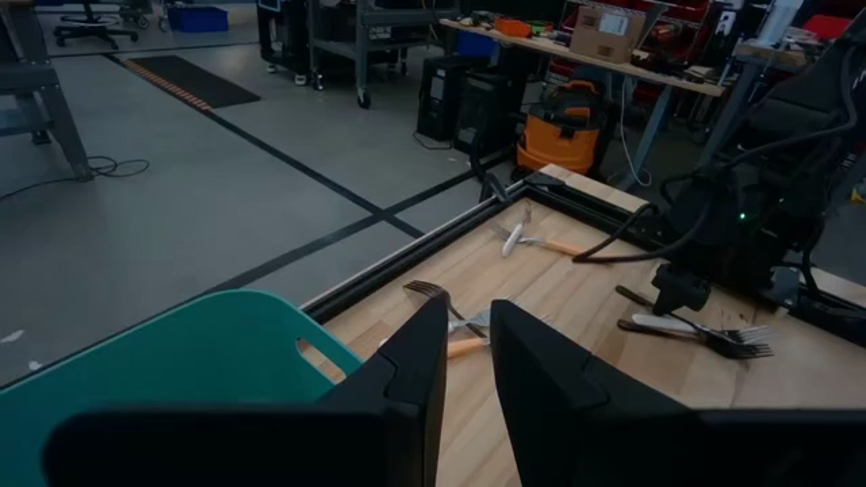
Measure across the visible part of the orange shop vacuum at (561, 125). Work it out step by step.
Real size: about 47.3 cm
Endpoints: (526, 122), (604, 129)
Size in the image = sqrt((604 - 526)^2 + (129 - 122)^2) = 78 px
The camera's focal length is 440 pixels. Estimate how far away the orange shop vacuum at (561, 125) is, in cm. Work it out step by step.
Depth = focal length * real size / size in the image = 440 * 47.3 / 78 = 266.8 cm
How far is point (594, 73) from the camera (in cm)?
284.5
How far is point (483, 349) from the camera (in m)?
0.490
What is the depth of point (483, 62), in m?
3.217
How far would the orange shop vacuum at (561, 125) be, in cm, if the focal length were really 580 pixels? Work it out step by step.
Depth = focal length * real size / size in the image = 580 * 47.3 / 78 = 351.7 cm
